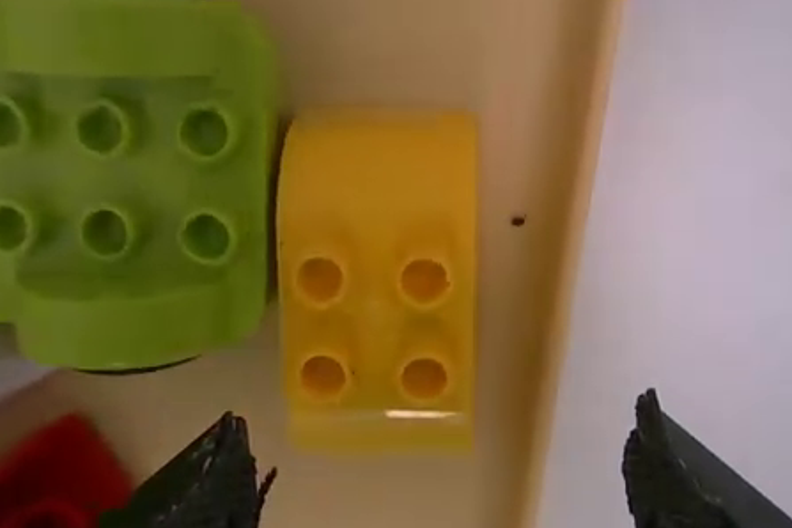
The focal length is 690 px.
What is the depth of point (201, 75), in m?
0.10
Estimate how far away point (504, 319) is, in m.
0.13
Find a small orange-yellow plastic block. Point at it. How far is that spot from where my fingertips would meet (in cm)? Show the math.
Where the fingertips would meet: pixel (429, 454), depth ≈ 9.5 cm
Small orange-yellow plastic block: pixel (378, 197), depth ≈ 10.9 cm
Forward = object depth − fingertip depth = 10.9 − 9.5 = 1.4 cm
Right of the fingertips ≈ -0.8 cm
Down from the fingertips ≈ -3.5 cm
Distance = √(forward² + right² + down²) = √(1.4² + (-0.8)² + (-3.5)²) = 3.9 cm
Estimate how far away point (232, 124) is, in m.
0.10
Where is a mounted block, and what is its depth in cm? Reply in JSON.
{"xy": [59, 147], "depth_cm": 10.4}
